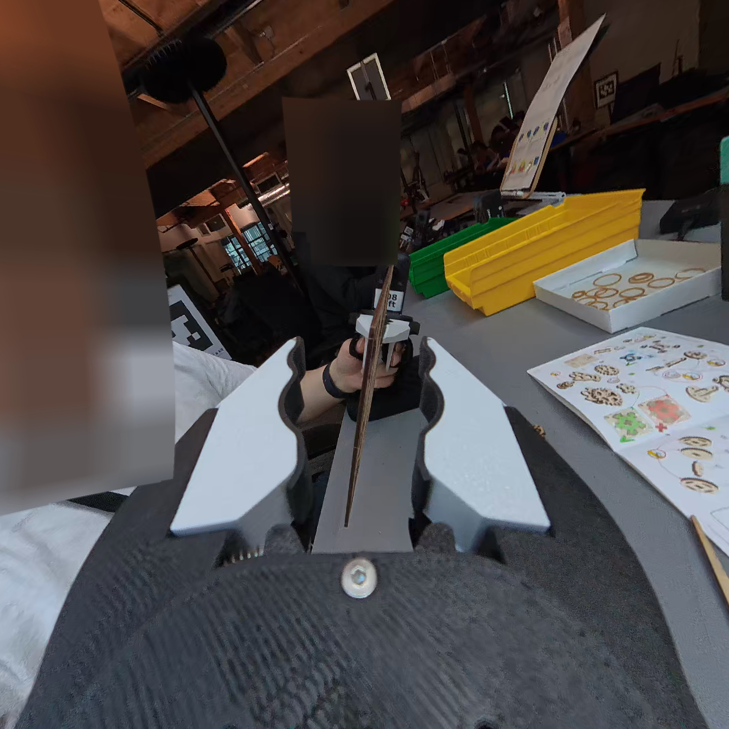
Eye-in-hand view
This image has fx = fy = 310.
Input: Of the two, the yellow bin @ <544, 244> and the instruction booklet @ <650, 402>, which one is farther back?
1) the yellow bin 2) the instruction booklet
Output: 1)
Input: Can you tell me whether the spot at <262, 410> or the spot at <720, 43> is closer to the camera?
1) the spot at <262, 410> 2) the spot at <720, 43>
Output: 1)
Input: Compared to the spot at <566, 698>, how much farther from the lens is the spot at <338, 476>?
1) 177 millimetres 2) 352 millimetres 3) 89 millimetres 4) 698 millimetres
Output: 2)
